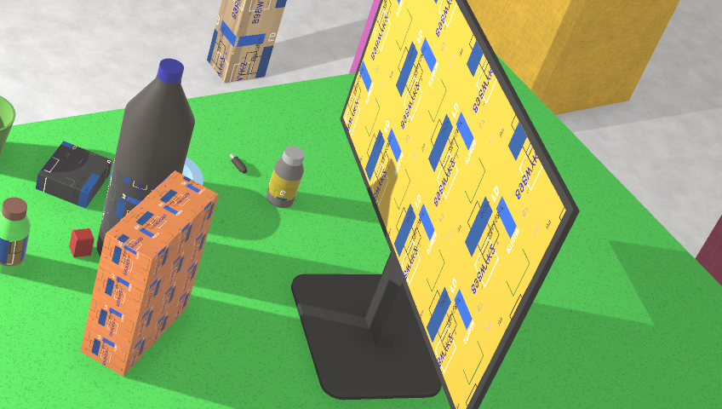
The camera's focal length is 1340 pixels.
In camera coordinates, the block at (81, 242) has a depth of 1.76 m.
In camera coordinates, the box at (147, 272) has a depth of 1.54 m.
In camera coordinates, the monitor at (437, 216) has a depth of 1.61 m.
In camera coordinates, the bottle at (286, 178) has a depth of 1.94 m.
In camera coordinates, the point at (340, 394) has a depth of 1.72 m.
